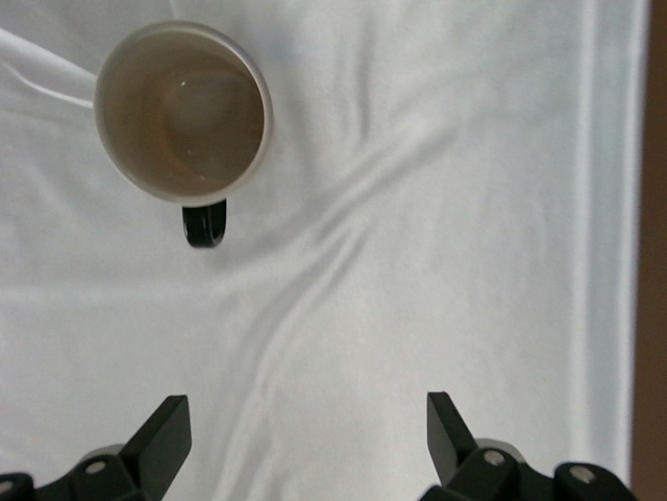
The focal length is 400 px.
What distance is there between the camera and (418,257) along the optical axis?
32.4 cm

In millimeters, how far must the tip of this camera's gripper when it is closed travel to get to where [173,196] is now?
131

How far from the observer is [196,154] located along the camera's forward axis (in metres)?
0.288

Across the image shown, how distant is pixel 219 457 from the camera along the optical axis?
0.347 m

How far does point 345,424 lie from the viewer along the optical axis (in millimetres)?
351

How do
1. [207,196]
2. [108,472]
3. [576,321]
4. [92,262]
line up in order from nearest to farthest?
[108,472] < [207,196] < [92,262] < [576,321]

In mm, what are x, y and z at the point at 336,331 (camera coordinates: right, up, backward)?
(0, -65, -332)

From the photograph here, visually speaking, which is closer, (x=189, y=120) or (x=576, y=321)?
(x=189, y=120)

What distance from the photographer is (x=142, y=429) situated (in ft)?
0.403

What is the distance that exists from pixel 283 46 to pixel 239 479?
35.6cm

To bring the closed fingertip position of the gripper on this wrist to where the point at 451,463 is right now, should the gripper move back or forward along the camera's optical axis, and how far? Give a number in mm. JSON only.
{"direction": "back", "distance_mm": 47}

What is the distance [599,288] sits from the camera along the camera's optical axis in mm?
343

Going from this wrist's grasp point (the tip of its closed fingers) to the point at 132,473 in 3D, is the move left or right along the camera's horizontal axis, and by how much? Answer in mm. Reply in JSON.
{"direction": "left", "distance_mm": 45}

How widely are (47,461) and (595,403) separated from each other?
1.582 feet

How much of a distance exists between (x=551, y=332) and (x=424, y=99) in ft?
0.738

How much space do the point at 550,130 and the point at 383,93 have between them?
0.444ft

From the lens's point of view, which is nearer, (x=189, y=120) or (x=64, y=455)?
(x=189, y=120)

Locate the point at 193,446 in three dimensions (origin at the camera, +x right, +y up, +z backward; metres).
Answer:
(-0.122, -0.166, -0.343)

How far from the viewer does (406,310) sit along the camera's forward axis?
1.093 ft

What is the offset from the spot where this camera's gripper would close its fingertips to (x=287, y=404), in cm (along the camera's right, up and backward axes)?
(-3.1, -7.0, -17.9)

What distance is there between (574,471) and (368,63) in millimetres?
271

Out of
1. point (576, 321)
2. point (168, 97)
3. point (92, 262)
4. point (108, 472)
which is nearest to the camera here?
point (108, 472)

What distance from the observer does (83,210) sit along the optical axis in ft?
0.972

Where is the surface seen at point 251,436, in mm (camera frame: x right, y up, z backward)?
(-73, -159, -346)

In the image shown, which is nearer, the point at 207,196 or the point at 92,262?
the point at 207,196

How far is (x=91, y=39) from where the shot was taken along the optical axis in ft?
0.892

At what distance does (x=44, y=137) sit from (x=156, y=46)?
124 millimetres
